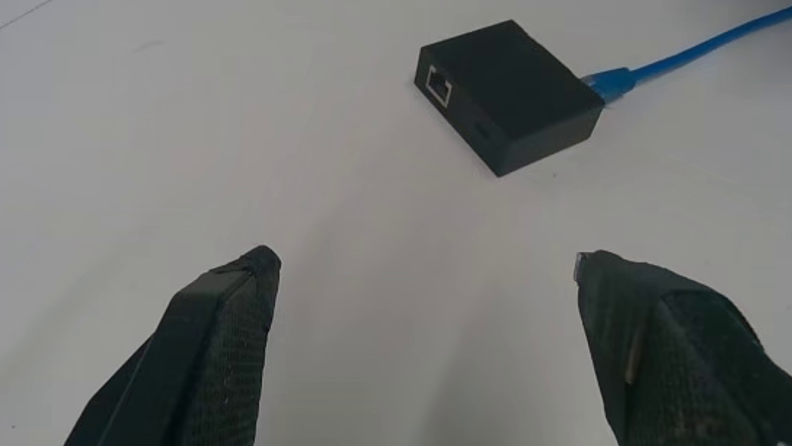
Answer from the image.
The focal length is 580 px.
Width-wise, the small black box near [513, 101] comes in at 5.8 cm.
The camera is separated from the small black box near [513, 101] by 20.1 cm.
